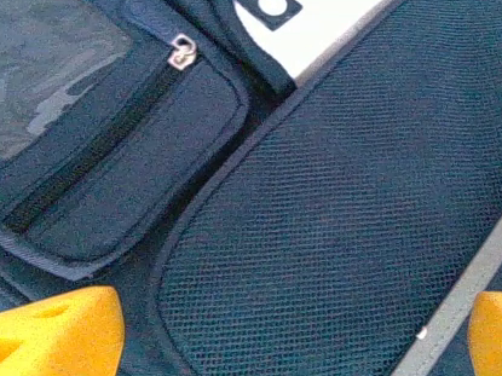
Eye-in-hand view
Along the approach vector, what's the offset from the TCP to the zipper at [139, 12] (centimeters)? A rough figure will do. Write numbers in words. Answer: sixteen centimetres
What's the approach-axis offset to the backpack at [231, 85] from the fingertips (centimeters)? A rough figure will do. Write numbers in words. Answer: fourteen centimetres
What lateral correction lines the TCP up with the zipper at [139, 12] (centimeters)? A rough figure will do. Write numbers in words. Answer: eight centimetres to the left
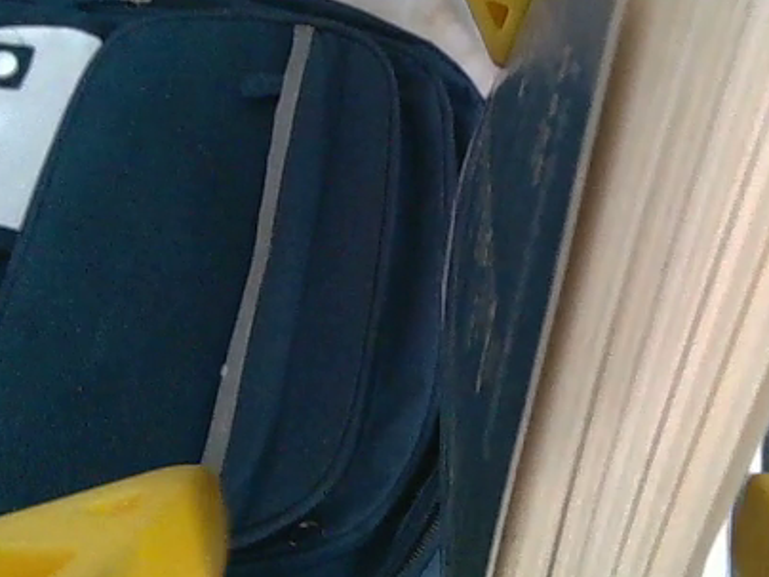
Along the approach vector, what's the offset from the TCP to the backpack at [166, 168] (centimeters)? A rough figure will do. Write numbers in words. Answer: twenty-four centimetres
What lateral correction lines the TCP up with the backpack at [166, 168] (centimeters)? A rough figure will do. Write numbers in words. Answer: fourteen centimetres to the left
